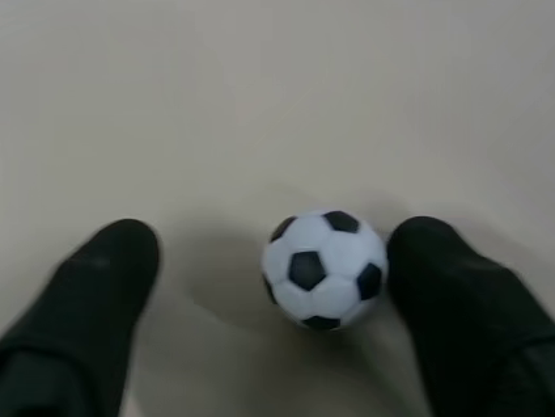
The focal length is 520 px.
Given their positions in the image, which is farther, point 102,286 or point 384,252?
point 384,252

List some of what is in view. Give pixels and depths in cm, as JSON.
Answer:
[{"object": "soccer ball", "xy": [325, 268], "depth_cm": 8.9}]

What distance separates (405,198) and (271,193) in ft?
0.098

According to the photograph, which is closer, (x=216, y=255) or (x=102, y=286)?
(x=102, y=286)

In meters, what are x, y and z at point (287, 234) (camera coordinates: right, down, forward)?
(0.002, 0.005, 0.095)

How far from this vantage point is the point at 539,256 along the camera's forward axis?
10.9cm

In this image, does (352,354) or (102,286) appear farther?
(352,354)

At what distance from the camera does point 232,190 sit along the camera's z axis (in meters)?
0.120

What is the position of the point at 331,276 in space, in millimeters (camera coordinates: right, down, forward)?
(9, 12, 89)

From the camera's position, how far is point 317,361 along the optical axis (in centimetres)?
9.7

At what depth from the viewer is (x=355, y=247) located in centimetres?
9.1

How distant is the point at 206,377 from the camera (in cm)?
9.5

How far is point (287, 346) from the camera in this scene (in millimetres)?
99

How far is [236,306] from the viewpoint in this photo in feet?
0.339

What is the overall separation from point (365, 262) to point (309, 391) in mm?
26

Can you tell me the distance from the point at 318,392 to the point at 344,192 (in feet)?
0.150

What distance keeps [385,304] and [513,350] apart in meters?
0.039

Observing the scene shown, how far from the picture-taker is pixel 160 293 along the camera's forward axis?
10.5cm
